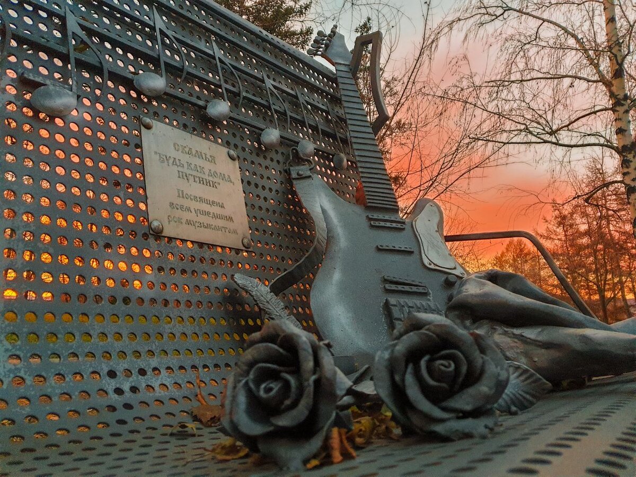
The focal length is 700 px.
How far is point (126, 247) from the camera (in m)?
1.302
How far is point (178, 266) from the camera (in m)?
1.375
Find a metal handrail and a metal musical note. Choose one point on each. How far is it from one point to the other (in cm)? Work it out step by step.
Metal handrail: pixel (540, 250), depth ≈ 189.0 cm
Metal musical note: pixel (61, 94), depth ≈ 125.0 cm
Gap in the image plane ≈ 110.1 cm
Depth gap = 189.0 - 125.0 = 64.0 cm
Straight-line distance = √(gap in the image plane² + depth gap²) = √(110.1² + 64.0²) = 127.3 cm
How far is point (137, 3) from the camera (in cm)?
151.5
